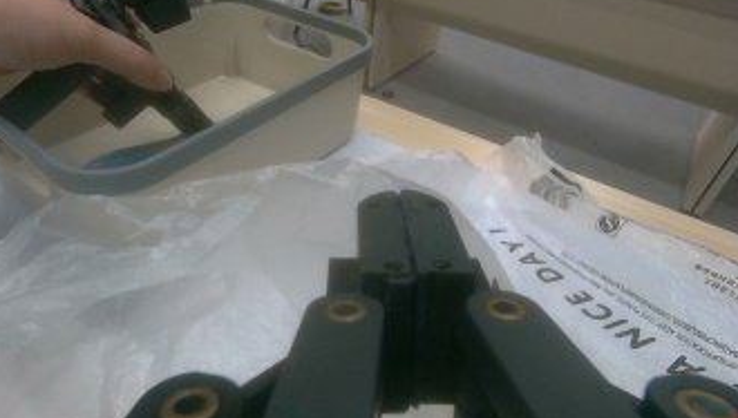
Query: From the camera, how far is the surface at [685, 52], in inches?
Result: Roughly 52.9 in
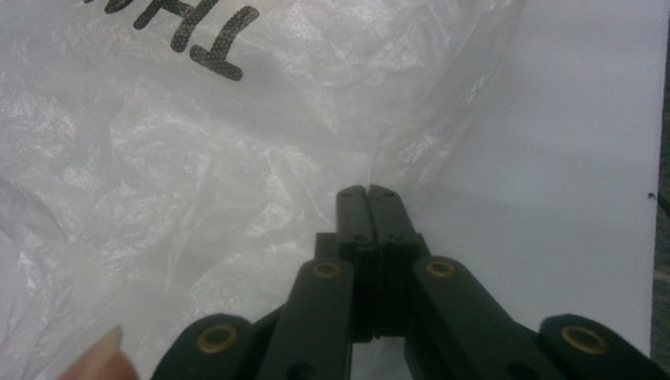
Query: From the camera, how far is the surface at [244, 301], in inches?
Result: Roughly 4.3 in
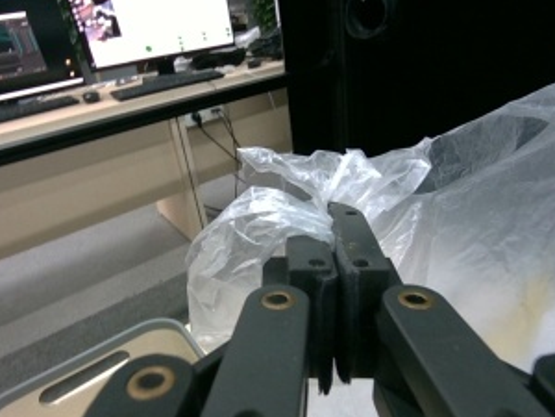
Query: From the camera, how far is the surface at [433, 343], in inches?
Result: Roughly 2.3 in
